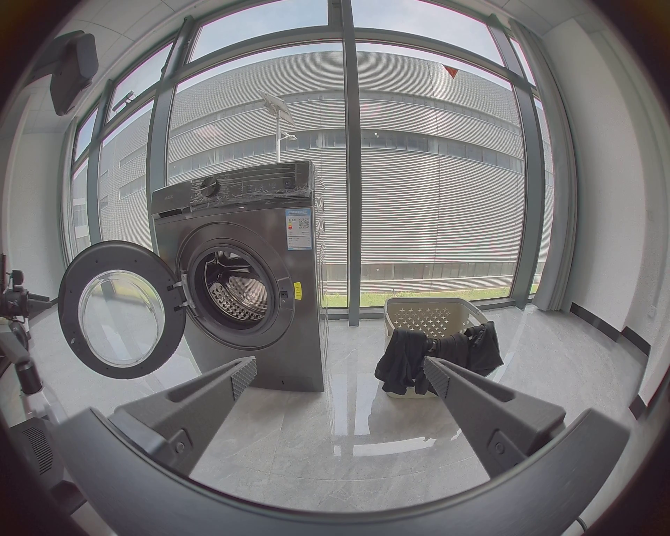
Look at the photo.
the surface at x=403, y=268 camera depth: 119 centimetres
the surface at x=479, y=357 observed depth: 45 centimetres
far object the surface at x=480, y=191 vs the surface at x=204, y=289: the surface at x=480, y=191
